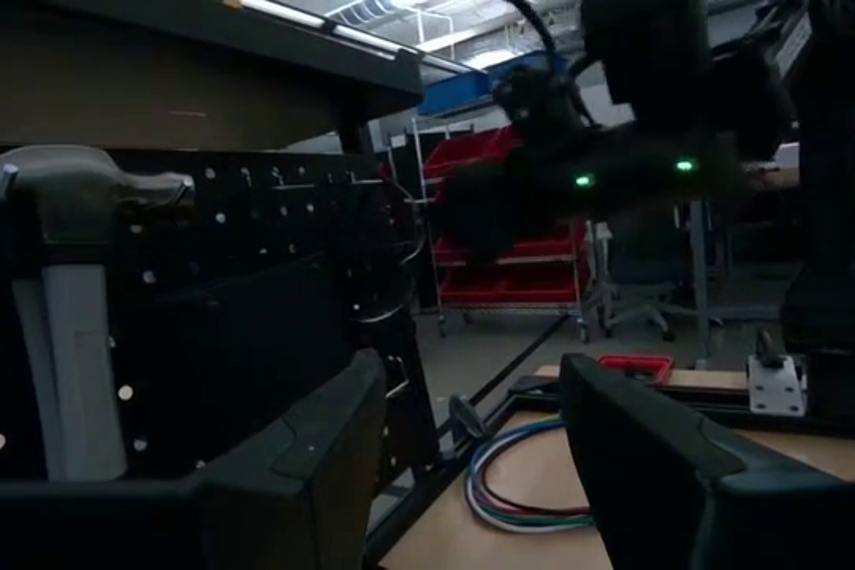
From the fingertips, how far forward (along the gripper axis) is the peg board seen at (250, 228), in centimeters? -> 28.5 cm
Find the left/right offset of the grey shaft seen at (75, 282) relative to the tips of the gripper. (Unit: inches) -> left: 5.9 in
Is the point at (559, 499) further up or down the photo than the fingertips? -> down
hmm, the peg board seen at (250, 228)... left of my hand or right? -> left
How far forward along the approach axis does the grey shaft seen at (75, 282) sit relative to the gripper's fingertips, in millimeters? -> 89 mm
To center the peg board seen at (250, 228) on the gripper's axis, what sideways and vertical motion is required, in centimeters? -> left: 15.0 cm; down: 3.4 cm
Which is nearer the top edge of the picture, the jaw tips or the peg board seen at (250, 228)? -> the peg board seen at (250, 228)
